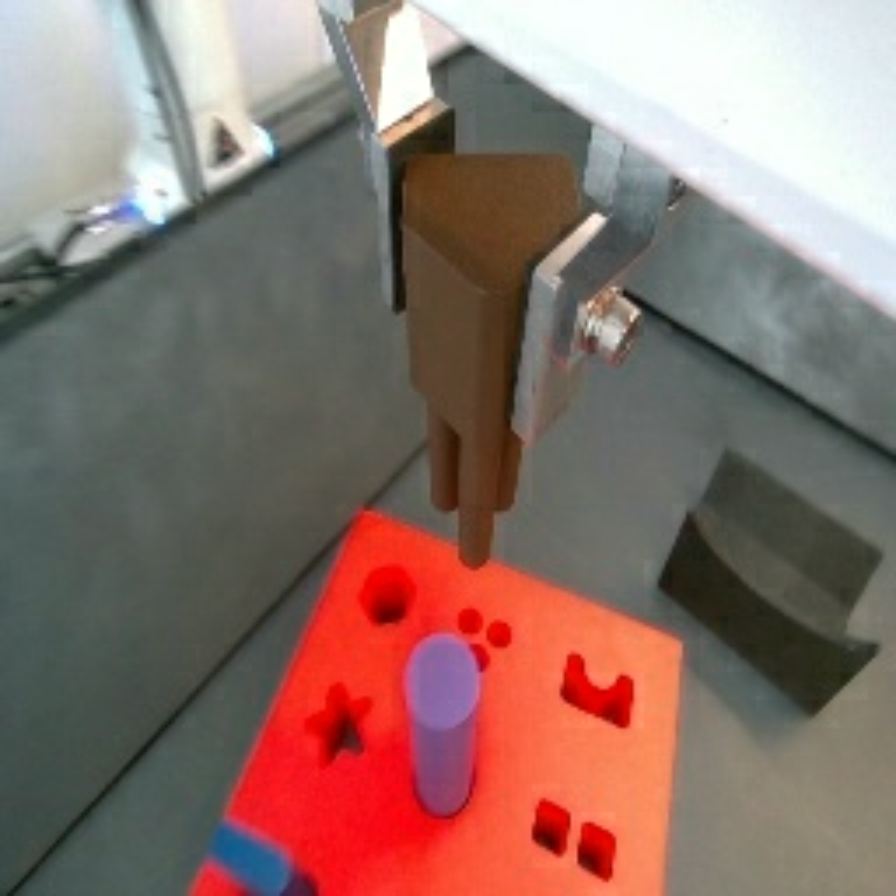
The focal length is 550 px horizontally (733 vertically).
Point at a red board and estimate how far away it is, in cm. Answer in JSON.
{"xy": [579, 698], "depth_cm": 35.5}
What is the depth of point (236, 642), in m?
0.400
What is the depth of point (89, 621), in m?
0.350
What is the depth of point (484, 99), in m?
0.539
